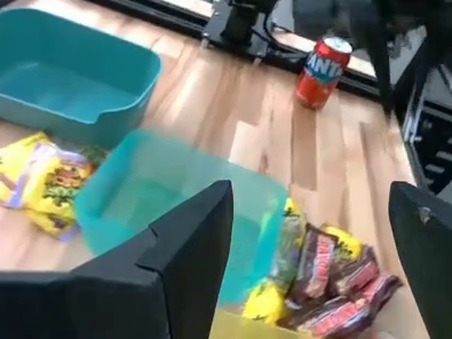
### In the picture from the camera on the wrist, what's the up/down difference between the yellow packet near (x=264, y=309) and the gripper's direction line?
Just 21.6 cm down.

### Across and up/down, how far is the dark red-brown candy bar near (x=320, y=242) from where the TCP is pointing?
Correction is 3.3 cm to the right and 20.1 cm down.

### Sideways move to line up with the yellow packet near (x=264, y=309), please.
Estimate: 2.6 cm to the left.

